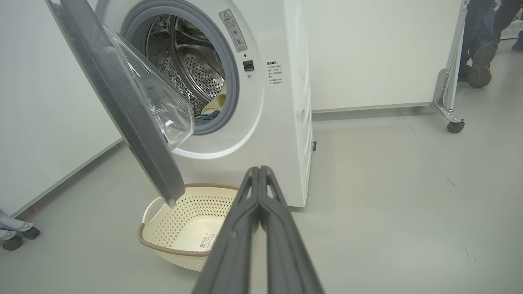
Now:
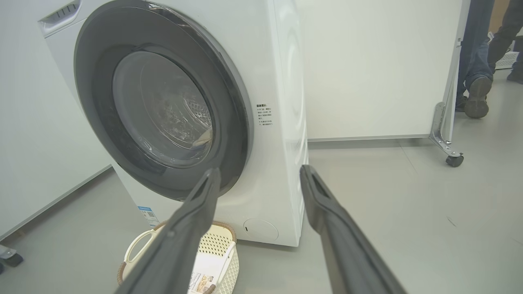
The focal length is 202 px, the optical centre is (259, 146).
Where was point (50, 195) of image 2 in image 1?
[59, 172]
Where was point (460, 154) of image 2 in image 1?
[461, 120]
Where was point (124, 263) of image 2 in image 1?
[142, 224]
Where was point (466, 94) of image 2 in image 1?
[469, 63]
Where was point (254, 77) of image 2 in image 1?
[264, 34]
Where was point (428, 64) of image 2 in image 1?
[434, 29]
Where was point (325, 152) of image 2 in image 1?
[328, 123]
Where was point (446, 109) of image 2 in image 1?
[449, 76]
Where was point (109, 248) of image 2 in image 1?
[124, 217]
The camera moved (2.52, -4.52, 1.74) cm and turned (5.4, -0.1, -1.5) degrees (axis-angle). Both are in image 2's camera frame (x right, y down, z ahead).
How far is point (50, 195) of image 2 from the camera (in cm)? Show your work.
In image 1: (59, 172)
Lens distortion: too large to triangulate
Depth ≈ 103.4 cm
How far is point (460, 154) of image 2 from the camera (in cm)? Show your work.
In image 1: (461, 120)
Lens distortion: too large to triangulate
Depth ≈ 82.1 cm
